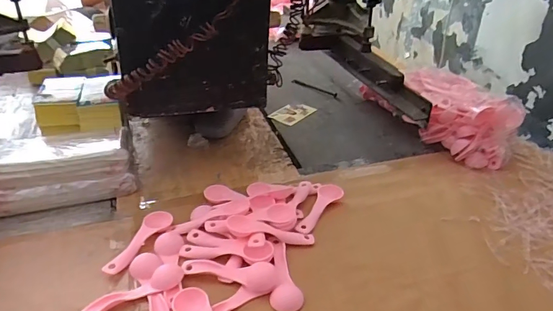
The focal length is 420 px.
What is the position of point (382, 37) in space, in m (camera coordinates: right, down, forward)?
(0.528, -0.586, 2.061)

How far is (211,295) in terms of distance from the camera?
1.479 feet

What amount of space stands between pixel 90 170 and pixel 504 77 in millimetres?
1290

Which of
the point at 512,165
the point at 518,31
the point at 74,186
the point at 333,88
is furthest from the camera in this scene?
the point at 518,31

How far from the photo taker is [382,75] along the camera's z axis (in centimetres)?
76.6

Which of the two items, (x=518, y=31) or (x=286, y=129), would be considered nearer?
(x=286, y=129)

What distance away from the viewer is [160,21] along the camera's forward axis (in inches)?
20.36

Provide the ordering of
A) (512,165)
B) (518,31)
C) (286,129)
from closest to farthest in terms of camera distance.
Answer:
(512,165) → (286,129) → (518,31)

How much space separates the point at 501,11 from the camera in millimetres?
1336

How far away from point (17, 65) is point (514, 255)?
2.825ft

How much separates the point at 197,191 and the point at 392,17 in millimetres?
1662

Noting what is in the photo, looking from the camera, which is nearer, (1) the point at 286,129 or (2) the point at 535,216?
(2) the point at 535,216

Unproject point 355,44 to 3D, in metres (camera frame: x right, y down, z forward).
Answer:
(0.168, -0.235, 0.883)

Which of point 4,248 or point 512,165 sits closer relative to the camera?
point 4,248

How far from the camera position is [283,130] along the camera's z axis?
79.1 cm

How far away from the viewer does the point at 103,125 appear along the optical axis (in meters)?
0.634

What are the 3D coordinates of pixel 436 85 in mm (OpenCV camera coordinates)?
(297, -131, 772)

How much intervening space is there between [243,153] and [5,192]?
0.349 m

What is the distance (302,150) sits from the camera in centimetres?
73.3

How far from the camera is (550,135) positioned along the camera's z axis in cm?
121.4

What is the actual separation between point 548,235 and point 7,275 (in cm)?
67.5

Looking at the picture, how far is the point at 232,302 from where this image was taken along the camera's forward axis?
1.459 ft

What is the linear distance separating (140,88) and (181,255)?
0.229 m
